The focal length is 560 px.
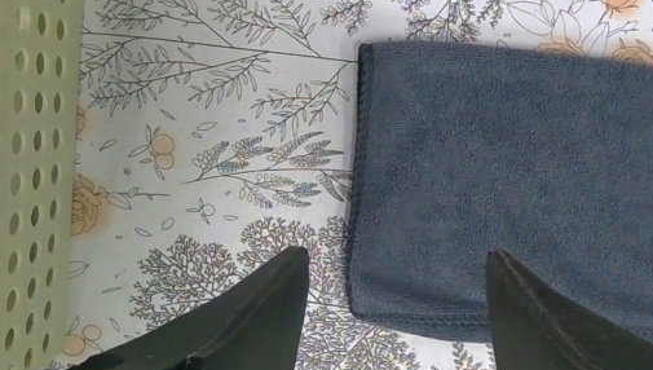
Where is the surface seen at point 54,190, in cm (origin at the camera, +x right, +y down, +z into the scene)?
(-11.4, 0.3, 25.5)

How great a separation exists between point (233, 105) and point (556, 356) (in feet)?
0.710

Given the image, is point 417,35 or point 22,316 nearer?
point 22,316

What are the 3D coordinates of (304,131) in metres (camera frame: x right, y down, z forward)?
(-0.009, -0.026, 0.271)

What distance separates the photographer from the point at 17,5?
20.9 cm

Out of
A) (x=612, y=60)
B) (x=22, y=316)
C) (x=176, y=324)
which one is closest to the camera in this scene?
(x=176, y=324)

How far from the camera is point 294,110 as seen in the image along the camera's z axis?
0.887ft

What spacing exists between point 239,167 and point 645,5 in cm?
21.8

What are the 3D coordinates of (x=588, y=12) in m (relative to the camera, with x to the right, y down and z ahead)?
(0.131, -0.087, 0.262)

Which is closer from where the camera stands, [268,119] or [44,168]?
[44,168]

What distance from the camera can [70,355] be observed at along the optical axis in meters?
0.288

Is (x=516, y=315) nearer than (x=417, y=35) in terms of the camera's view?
Yes

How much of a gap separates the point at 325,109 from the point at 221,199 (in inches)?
2.59

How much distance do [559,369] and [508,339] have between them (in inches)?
1.49

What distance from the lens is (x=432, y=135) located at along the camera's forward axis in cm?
27.0

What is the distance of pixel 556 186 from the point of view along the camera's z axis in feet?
0.892

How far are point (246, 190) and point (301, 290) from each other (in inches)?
5.33

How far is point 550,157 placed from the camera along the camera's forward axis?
0.886 ft

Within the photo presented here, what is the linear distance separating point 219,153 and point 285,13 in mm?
73

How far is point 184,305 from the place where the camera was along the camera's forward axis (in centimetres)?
28.3

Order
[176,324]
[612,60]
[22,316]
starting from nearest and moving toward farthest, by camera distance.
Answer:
[176,324] → [22,316] → [612,60]

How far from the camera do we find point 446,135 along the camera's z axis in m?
0.270

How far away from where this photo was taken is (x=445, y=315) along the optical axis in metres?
0.280
